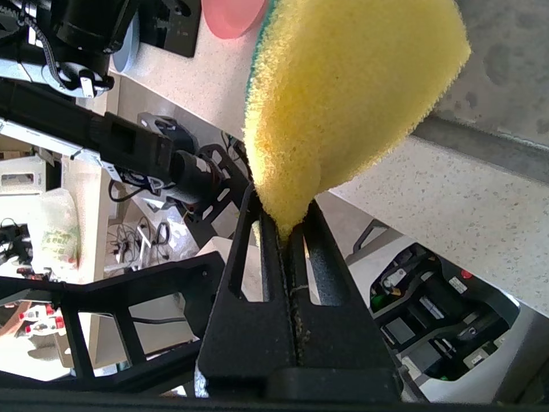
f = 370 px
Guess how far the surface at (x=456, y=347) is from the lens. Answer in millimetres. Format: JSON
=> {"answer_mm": 1125}
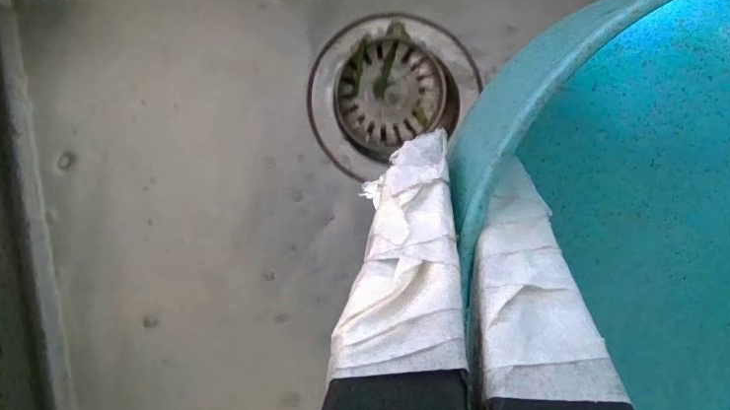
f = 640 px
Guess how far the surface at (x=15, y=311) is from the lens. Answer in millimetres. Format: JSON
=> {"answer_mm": 363}
